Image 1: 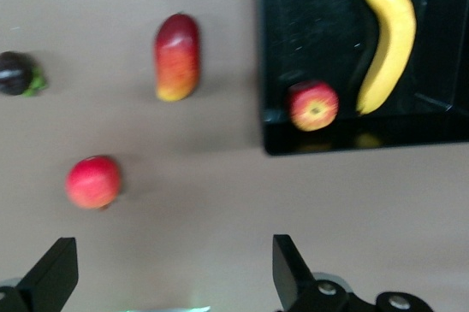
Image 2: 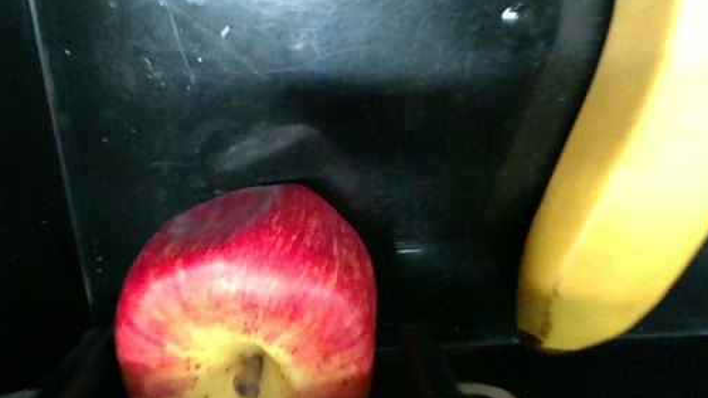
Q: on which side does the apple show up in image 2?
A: left
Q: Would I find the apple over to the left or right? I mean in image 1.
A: right
